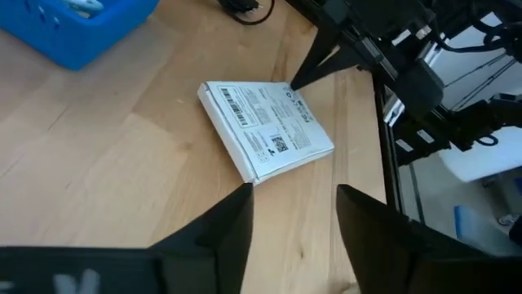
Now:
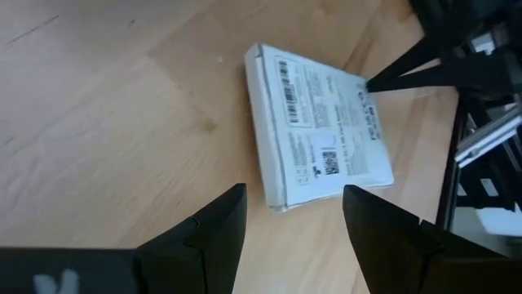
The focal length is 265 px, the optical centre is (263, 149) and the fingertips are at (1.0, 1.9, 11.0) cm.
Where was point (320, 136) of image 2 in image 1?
[267, 129]
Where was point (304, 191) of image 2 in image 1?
[267, 166]
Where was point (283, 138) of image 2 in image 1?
[241, 136]
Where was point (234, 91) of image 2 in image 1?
[198, 119]
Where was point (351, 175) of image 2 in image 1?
[298, 148]
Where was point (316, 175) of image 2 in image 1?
[272, 154]
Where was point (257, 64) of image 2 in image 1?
[207, 95]
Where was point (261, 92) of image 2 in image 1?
[216, 112]
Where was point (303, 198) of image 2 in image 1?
[268, 170]
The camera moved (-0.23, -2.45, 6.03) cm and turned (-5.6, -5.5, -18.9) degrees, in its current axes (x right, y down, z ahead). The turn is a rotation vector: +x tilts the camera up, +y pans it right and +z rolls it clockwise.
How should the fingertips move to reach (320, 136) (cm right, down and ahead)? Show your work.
In image 1: (267, 129)
Lens distortion: small
Corrected for the turn = (267, 129) rotated by (5.6, 5.5, 18.9) degrees = (303, 110)
Disparity in y = 110 - 136 = -26 px
Pixels from centre = 110 - 149 = -39 px
Depth = (focal length * move down - pixels from centre * move ahead) / disparity = (265 * (-2.45) - (-39) * 6.03) / (-26) = (-649.25 - (-235.17)) / (-26) = -414.08 / (-26) = 15.9 cm
Right of the camera = (x - centre x) * depth / focal length = (320 - 263) * 15.9 / 265 = 3.4 cm
Down from the camera = (y - centre y) * depth / focal length = (136 - 149) * 15.9 / 265 = -0.8 cm
Offset = (right, down, depth) - fingertips = (3.4, -0.8, 15.9) - (1.0, 1.9, 11.0) = (2.4, -2.7, 4.9) cm
Between the fingers? no
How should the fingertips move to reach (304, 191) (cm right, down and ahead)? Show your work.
In image 1: (267, 166)
Lens distortion: small
Corrected for the turn = (267, 166) rotated by (5.6, 5.5, 18.9) degrees = (291, 145)
Disparity in y = 145 - 191 = -46 px
Pixels from centre = 145 - 149 = -4 px
Depth = (focal length * move down - pixels from centre * move ahead) / disparity = (265 * (-2.45) - (-4) * 6.03) / (-46) = (-649.25 - (-24.12)) / (-46) = -625.13 / (-46) = 13.6 cm
Right of the camera = (x - centre x) * depth / focal length = (304 - 263) * 13.6 / 265 = 2.1 cm
Down from the camera = (y - centre y) * depth / focal length = (191 - 149) * 13.6 / 265 = 2.2 cm
Offset = (right, down, depth) - fingertips = (2.1, 2.2, 13.6) - (1.0, 1.9, 11.0) = (1.1, 0.3, 2.6) cm
Between the fingers? no
